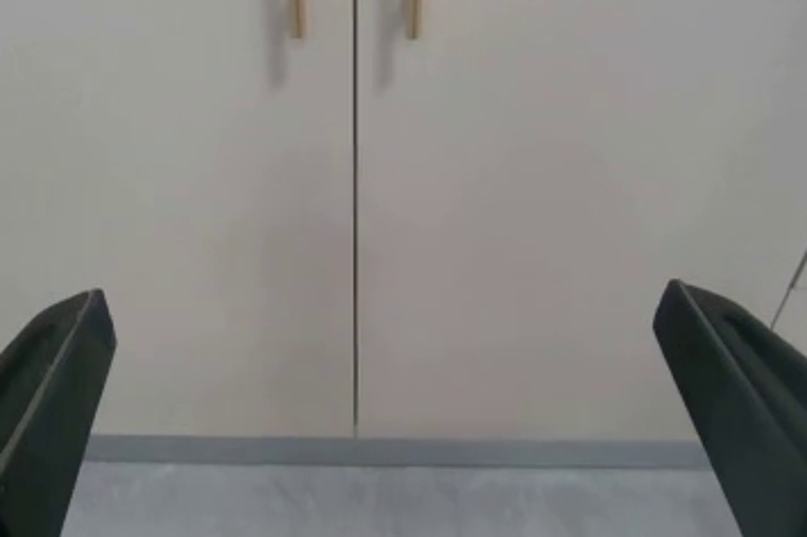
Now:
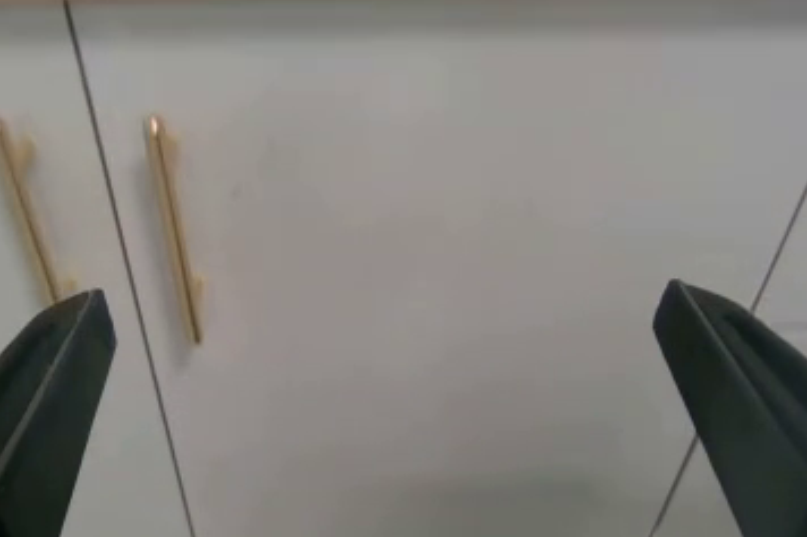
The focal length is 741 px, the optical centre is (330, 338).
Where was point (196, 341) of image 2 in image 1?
[412, 37]
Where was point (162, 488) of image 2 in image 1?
[342, 224]
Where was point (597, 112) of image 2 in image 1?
out of view
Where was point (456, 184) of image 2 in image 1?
out of view
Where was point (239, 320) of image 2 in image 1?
[450, 15]
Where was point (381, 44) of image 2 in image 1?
out of view
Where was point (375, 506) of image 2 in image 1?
[533, 248]
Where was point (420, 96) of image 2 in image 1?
out of view
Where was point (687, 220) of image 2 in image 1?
out of view
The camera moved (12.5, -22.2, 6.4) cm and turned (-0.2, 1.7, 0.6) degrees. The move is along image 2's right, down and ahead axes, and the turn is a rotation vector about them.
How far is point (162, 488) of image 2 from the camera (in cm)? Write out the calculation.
In image 1: (342, 224)
Lens distortion: small
Without the rotation = (342, 224) rotated by (0.2, -1.7, -0.6) degrees = (319, 221)
Parallax in y = 221 - 488 = -267 px
Pixels from centre = 221 - 338 = -117 px
Depth = (focal length * move down - pixels from centre * move ahead) / parallax = (741 * (-22.2) - (-117) * 6.4) / (-267) = (-16450.2 - (-748.8)) / (-267) = -15701.4 / (-267) = 58.8 cm
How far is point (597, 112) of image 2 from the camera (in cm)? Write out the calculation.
In image 1: out of view, so can't triangulate
Depth by eye ~ 36.7 cm
